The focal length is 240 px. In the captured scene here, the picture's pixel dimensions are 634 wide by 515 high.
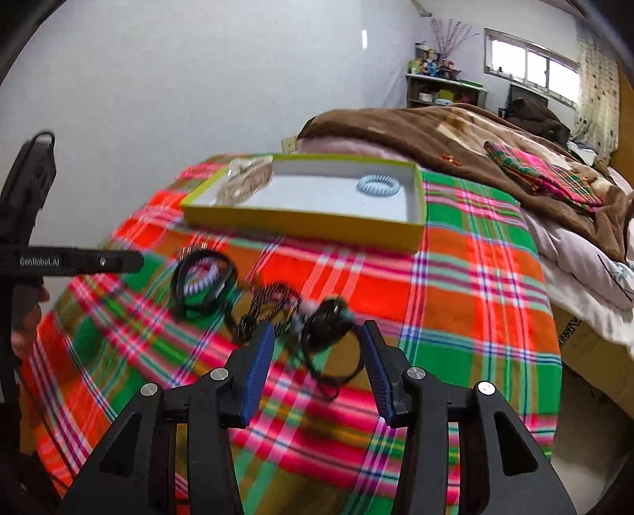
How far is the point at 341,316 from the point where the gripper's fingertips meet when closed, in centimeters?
3.4

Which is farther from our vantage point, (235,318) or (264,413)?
(235,318)

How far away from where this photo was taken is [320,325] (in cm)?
15.6

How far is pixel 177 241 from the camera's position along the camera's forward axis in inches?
10.41

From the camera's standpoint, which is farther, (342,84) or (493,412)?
(342,84)

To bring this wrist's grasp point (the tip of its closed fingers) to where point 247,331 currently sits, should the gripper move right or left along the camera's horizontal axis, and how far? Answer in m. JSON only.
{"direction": "left", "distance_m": 0.050}

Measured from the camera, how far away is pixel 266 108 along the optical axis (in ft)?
3.323

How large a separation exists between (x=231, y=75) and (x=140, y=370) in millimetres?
1149

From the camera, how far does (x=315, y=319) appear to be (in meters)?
0.159

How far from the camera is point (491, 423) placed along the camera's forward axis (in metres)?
0.046

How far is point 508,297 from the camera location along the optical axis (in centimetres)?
16.5

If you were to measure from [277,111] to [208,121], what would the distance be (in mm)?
386

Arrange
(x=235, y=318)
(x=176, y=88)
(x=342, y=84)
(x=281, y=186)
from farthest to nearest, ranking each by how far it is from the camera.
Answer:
(x=342, y=84), (x=176, y=88), (x=281, y=186), (x=235, y=318)

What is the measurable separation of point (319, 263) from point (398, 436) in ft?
0.507

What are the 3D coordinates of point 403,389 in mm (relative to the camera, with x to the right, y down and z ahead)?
(30, 42, 71)

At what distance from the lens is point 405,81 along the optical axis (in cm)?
165.5

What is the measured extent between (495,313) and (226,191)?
1.062 ft

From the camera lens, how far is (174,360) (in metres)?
0.155

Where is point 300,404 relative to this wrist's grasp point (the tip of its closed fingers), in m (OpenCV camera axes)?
(-0.010, 0.049, 0.004)

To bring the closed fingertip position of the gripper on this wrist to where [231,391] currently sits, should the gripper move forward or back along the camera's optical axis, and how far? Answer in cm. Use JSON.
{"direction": "back", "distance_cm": 5.8}

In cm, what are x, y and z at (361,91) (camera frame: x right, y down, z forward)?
(32.6, -123.4, 138.0)

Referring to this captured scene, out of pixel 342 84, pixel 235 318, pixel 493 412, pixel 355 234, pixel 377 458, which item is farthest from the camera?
pixel 342 84

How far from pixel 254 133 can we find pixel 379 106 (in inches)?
45.33

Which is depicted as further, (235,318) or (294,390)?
(235,318)

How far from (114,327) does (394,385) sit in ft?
0.819

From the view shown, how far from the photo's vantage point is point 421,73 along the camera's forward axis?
1.560 m

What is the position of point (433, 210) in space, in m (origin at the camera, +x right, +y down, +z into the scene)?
(0.141, -0.067, 0.262)
